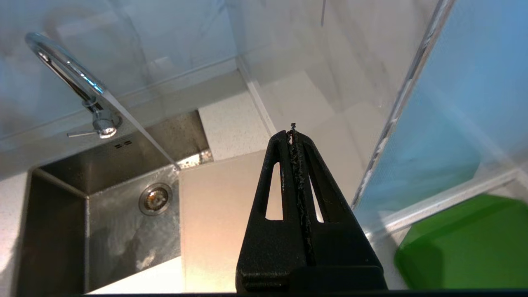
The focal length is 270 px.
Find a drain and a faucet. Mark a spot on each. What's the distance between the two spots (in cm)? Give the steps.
Drain: at (156, 195), depth ~ 91.6 cm
Faucet: at (87, 86), depth ~ 55.1 cm
Offset across the image ~ 29.0 cm
Depth offset = 91.6 - 55.1 = 36.5 cm
Total distance = sqrt(offset across the image**2 + depth offset**2) = sqrt(29.0**2 + 36.5**2) = 46.6 cm
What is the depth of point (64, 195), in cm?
88.2
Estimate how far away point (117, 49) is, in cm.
73.8
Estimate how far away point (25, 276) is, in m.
0.68
